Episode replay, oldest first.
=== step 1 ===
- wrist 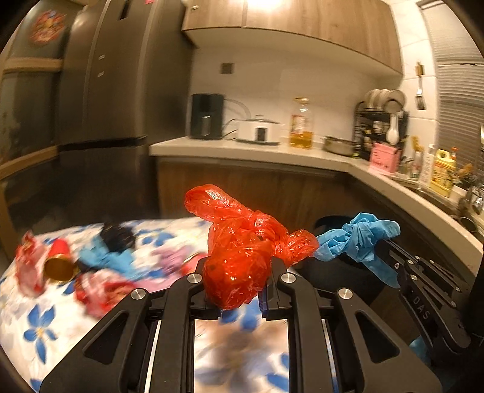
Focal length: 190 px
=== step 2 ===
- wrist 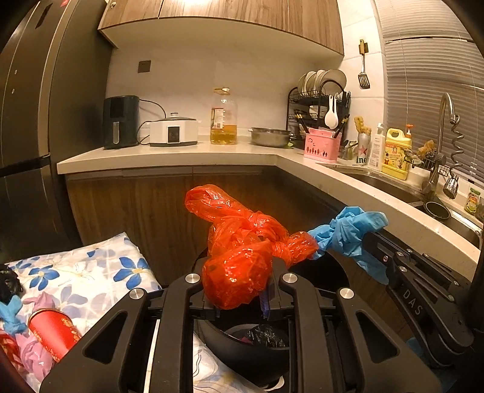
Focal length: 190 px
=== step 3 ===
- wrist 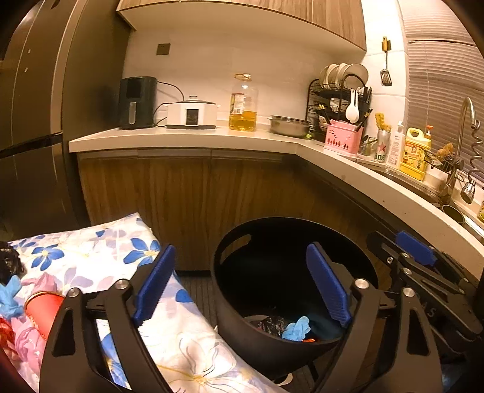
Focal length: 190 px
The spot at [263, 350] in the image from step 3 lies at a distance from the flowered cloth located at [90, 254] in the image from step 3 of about 0.336 meters.
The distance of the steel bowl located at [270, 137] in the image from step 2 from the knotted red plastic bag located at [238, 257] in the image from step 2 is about 1.072 meters.
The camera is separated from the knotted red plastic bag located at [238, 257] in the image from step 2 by 0.078 meters.
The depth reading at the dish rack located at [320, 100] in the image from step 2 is 0.888 meters.
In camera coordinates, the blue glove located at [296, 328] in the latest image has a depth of 0.290 meters.
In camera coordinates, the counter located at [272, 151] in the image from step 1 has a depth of 0.810 meters.
